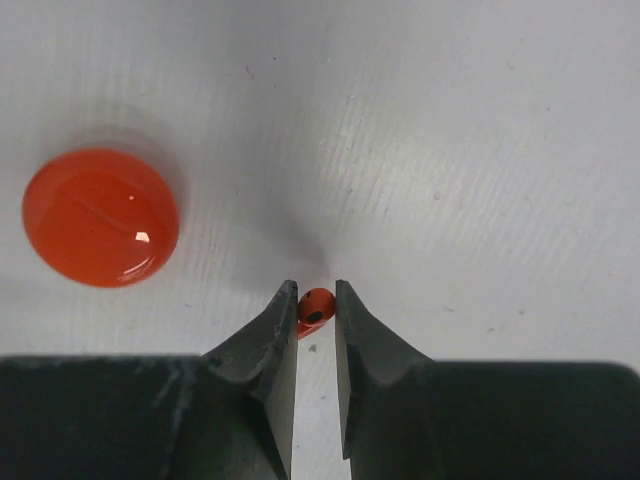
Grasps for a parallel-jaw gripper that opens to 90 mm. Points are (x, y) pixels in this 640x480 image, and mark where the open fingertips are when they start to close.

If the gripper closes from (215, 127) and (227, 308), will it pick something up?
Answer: No

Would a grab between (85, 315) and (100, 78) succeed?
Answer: Yes

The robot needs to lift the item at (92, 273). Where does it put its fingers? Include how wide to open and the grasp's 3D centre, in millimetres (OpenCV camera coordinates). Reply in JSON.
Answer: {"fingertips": [[31, 131], [181, 282]], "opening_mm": 71, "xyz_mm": [-75, -11, 140]}

